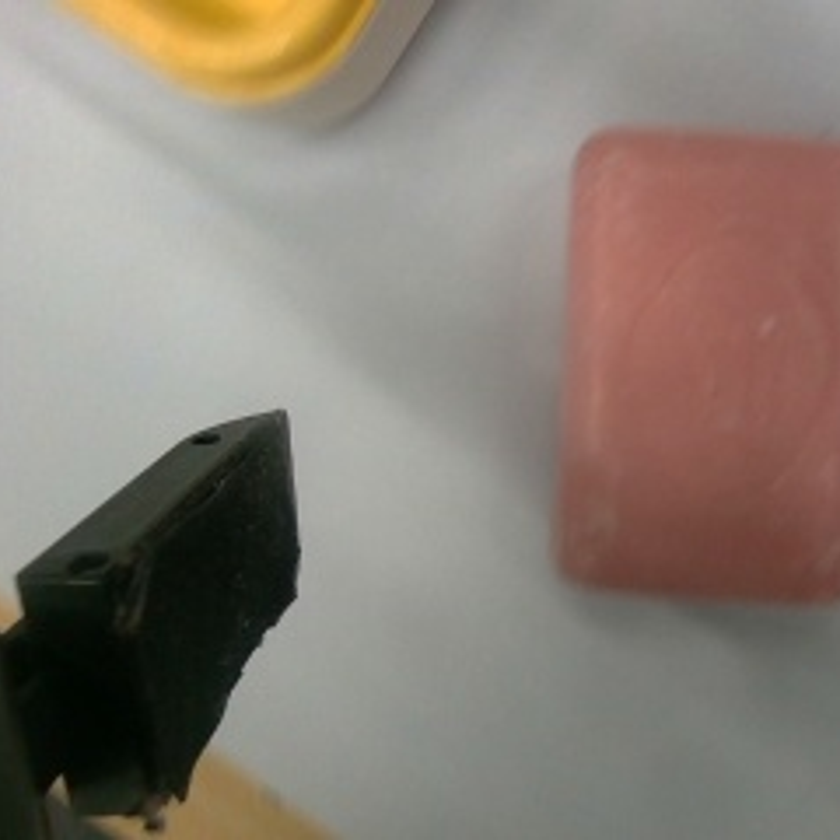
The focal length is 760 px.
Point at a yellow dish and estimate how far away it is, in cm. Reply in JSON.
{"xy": [236, 47], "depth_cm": 11.5}
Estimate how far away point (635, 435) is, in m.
0.12
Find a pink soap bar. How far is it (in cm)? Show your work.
Position in the image: (729, 369)
Edges: (714, 600), (738, 135)
Size in the image = sqrt((738 - 714)^2 + (600 - 135)^2) = 466 px
Actual size ≈ 7.6 cm
Depth = focal length * actual size / size in the image = 760 * 7.6 / 466 = 12.4 cm
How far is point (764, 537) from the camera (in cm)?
12.5
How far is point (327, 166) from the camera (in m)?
0.15
